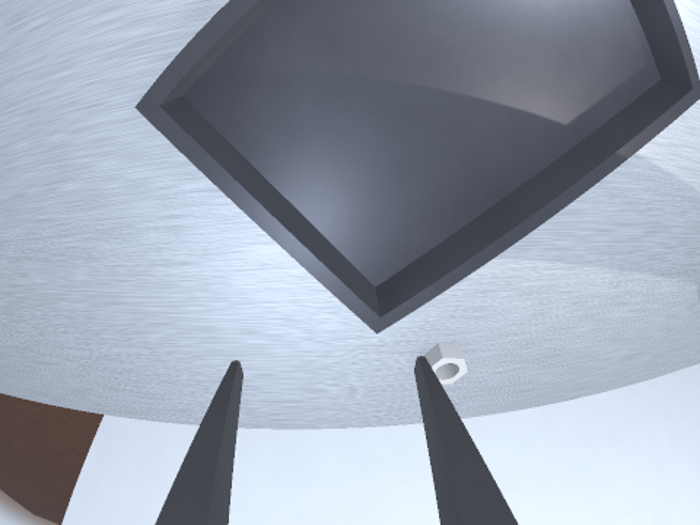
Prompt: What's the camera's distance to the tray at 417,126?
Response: 157 millimeters

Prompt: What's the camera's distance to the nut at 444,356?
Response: 223 millimeters

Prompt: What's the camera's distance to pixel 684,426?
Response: 452 millimeters

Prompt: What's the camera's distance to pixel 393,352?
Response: 236 millimeters

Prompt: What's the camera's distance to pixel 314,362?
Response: 238 millimeters

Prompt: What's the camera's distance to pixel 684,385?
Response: 528 millimeters

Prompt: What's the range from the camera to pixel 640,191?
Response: 179 millimeters

